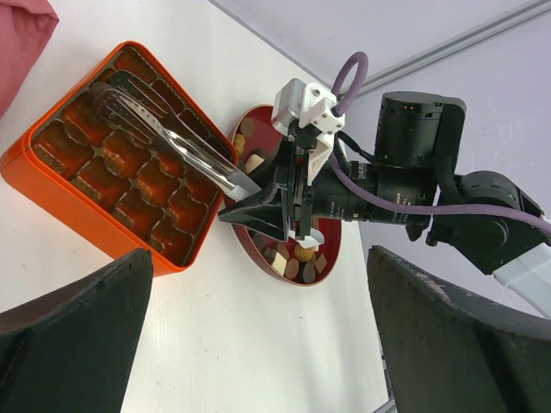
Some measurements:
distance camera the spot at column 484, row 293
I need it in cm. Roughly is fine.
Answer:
76 centimetres.
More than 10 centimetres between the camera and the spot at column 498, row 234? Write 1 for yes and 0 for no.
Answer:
1
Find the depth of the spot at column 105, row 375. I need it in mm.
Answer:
101 millimetres.
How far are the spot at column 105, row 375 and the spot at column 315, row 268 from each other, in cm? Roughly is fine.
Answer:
53 centimetres.
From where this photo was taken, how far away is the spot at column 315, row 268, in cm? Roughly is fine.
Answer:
62 centimetres.
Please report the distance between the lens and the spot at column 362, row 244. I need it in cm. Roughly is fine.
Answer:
83 centimetres.
